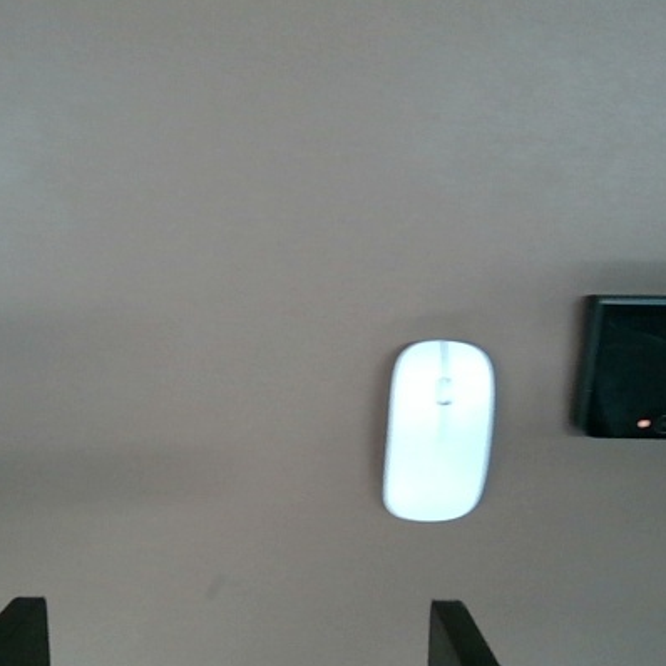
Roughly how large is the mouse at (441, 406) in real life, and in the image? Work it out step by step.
True size ≈ 10.9 cm
Edges: (432, 520), (447, 340)
Size in the image = √((447 − 432)² + (520 − 340)²) = 181 px
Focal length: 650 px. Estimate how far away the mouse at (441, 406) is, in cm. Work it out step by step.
Depth = focal length × true size ÷ size in the image = 650 × 10.9 ÷ 181 = 39.1 cm
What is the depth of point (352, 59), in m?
0.343
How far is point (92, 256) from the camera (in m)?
0.372
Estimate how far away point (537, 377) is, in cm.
38.5
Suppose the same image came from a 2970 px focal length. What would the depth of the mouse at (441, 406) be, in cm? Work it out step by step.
Depth = focal length × true size ÷ size in the image = 2970 × 10.9 ÷ 181 = 178.9 cm
